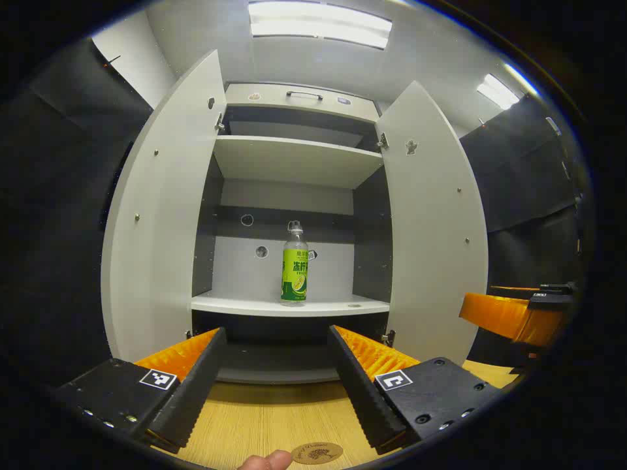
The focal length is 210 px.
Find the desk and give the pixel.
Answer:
(267, 418)

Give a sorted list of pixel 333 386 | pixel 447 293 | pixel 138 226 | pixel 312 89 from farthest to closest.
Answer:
pixel 312 89
pixel 333 386
pixel 447 293
pixel 138 226

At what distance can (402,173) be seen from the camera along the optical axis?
0.45 metres

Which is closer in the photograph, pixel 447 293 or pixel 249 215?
pixel 447 293

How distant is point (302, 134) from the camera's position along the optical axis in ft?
2.08

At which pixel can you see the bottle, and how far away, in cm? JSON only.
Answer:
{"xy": [294, 264], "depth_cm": 44.4}

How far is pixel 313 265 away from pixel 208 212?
0.37 metres

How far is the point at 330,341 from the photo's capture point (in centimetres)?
14.4

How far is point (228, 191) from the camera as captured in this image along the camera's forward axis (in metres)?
0.64

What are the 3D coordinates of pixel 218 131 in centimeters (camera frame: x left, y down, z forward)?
(22.5, -29.6, 42.7)

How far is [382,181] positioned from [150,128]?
546 mm

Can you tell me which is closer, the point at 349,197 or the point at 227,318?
the point at 227,318

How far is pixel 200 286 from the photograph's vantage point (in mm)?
463

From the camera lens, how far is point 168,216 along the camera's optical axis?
23.7 cm

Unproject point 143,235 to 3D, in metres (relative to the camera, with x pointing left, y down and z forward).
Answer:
(0.182, -0.001, 0.174)

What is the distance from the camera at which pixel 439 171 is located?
1.075 ft

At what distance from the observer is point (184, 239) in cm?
30.0

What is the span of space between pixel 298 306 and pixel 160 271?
0.30 m

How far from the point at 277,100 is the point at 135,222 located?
1.822ft
